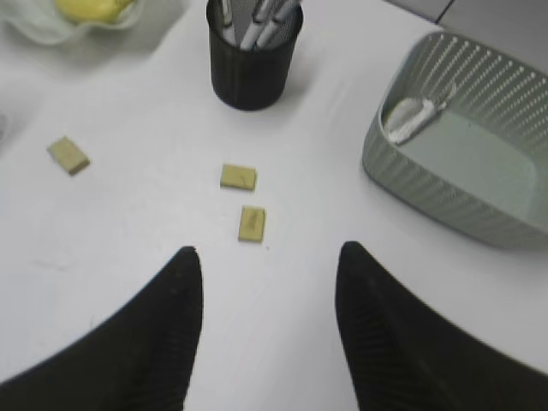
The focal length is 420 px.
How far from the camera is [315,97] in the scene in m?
0.444

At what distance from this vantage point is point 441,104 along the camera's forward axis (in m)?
0.446

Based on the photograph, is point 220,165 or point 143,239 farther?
point 220,165

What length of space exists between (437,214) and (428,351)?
1.121 ft

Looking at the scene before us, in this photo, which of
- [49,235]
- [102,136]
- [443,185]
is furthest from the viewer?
[102,136]

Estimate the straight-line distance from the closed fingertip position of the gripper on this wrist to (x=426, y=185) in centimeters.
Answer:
26.1

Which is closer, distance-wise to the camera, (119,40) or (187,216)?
(187,216)

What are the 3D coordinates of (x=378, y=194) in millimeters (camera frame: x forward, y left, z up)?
(416, -102, -5)

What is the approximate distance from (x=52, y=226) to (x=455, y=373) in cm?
37.7

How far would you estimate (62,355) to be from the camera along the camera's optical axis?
6.9cm

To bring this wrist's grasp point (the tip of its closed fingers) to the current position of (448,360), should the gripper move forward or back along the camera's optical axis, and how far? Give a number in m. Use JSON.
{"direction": "back", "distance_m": 0.053}

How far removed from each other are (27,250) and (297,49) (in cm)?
32.8

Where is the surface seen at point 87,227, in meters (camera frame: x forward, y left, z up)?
(0.372, 0.165, -0.033)

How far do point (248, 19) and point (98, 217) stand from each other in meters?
0.230

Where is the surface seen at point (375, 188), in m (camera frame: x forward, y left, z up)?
(0.418, -0.099, 0.001)

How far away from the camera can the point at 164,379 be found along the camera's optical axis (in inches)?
3.22

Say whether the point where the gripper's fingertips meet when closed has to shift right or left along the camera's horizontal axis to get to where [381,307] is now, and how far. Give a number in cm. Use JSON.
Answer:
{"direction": "right", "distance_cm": 2.3}

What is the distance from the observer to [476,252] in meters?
0.408

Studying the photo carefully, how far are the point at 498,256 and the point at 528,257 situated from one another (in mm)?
31

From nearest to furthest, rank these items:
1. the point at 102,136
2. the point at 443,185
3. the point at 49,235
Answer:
1. the point at 443,185
2. the point at 49,235
3. the point at 102,136

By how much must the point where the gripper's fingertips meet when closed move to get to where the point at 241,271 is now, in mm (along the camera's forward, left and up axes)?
(255, 30, -47)

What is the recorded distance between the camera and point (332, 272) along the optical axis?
38.5 centimetres

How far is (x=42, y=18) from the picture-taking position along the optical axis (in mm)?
422

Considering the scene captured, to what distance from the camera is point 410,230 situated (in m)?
0.408

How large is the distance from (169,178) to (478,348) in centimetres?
35.2

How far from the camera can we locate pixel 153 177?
0.394m
